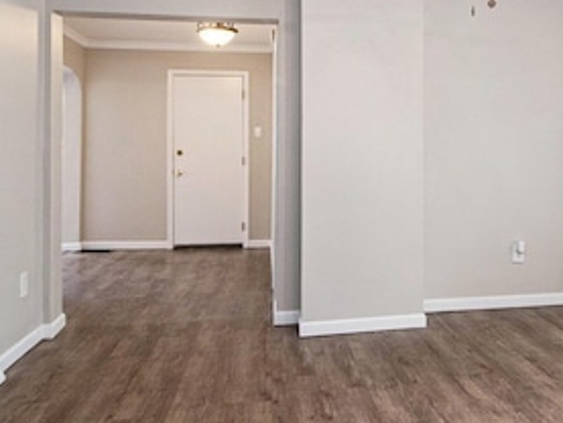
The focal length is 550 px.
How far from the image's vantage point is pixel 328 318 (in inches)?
144

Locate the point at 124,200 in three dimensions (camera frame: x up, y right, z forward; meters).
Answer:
(0.16, -1.80, 7.16)

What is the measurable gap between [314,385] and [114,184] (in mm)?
4920

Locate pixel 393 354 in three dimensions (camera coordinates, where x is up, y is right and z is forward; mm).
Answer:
(-831, 668, 3213)

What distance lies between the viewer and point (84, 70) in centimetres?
702

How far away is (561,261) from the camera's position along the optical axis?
3.96 m

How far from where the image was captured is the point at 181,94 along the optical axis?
7.03m

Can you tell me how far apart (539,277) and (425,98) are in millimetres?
1623

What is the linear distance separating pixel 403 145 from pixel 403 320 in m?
1.17

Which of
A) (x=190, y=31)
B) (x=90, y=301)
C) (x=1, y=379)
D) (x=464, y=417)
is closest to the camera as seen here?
(x=464, y=417)

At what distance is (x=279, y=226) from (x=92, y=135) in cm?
405

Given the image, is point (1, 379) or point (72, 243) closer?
point (1, 379)

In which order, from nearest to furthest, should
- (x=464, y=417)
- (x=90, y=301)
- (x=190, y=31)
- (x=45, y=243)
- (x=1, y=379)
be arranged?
1. (x=464, y=417)
2. (x=1, y=379)
3. (x=45, y=243)
4. (x=90, y=301)
5. (x=190, y=31)

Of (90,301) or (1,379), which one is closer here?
(1,379)

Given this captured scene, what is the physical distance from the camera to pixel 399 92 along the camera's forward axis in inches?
139

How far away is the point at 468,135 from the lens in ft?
12.8

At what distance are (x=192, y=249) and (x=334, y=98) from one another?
402 cm

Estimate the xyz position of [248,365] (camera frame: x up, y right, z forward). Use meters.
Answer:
(-0.84, -0.15, 3.22)

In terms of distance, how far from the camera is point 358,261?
3625mm

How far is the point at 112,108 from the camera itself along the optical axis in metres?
7.06

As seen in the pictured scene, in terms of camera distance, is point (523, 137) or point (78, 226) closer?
point (523, 137)

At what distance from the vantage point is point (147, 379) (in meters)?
3.11

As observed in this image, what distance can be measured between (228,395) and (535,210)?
2.58 meters
